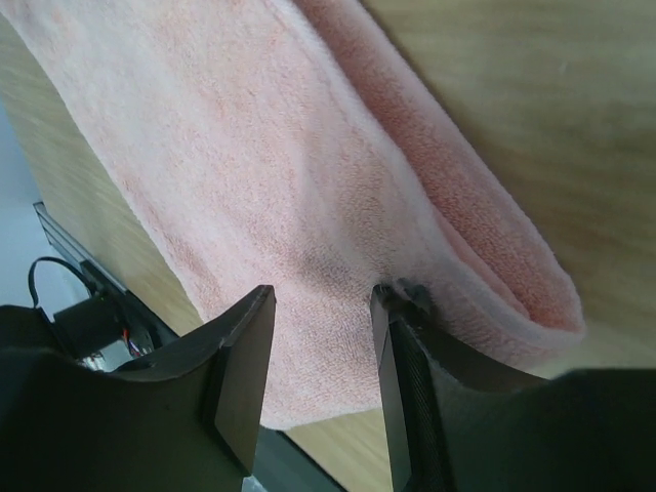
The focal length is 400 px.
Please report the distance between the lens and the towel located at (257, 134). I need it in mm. 168 mm
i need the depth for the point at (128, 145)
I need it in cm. 24.8 cm
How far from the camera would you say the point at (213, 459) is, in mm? 87 mm
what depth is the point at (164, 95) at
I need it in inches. 8.0 in
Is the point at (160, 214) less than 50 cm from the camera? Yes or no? yes
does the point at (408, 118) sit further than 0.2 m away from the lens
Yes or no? no
